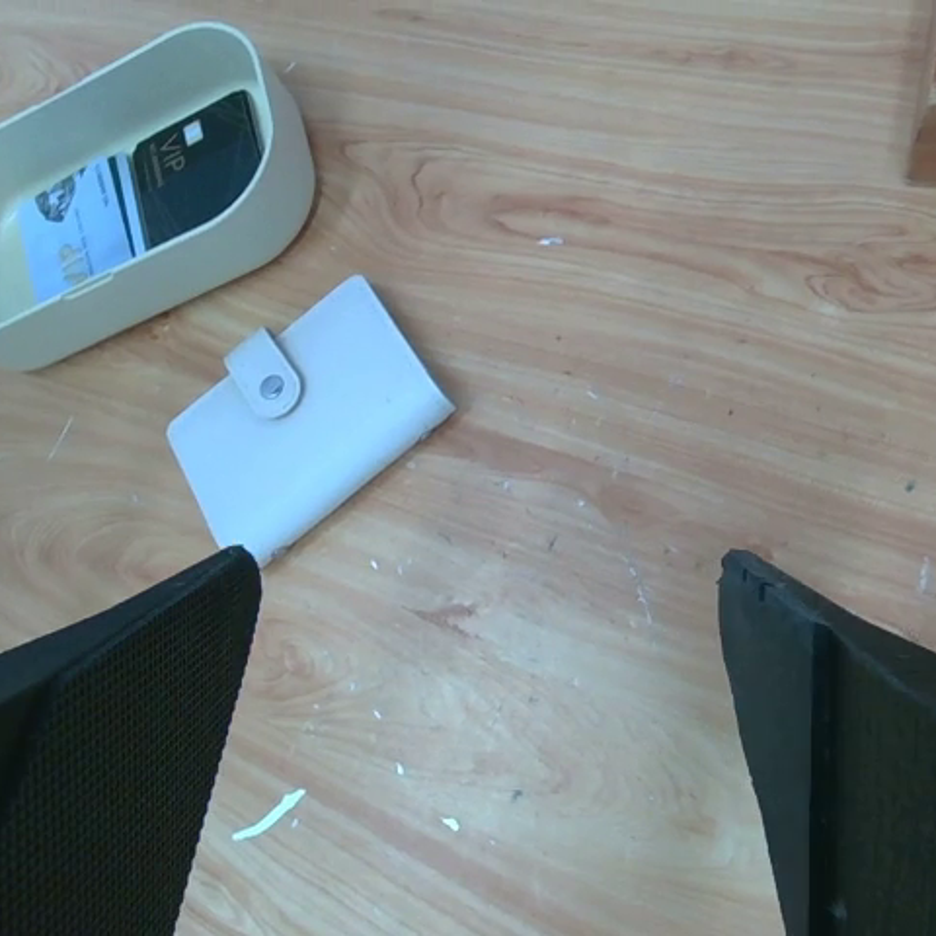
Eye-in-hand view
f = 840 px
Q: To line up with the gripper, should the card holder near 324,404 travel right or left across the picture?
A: Right.
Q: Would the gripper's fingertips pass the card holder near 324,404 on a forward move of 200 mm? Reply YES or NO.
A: YES.
